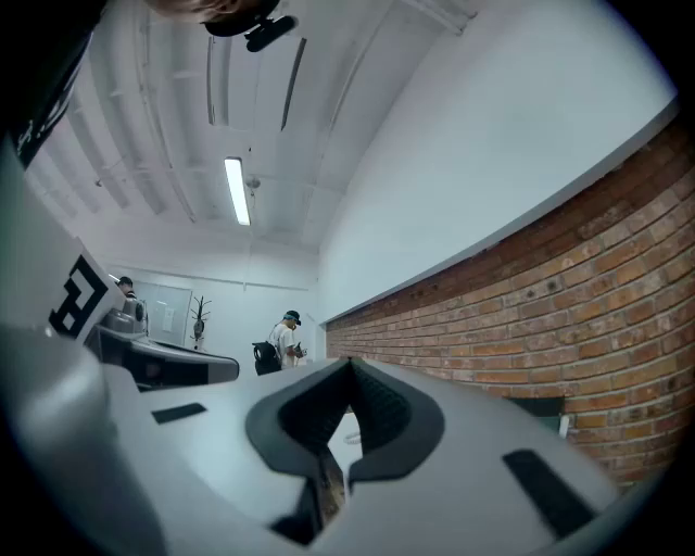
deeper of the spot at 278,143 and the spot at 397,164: The spot at 278,143
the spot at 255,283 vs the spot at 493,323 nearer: The spot at 493,323
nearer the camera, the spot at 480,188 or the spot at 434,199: The spot at 480,188
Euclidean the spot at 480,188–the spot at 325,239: 297.9 cm
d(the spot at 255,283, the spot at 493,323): 352.8 cm
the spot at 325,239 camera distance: 328.1 cm
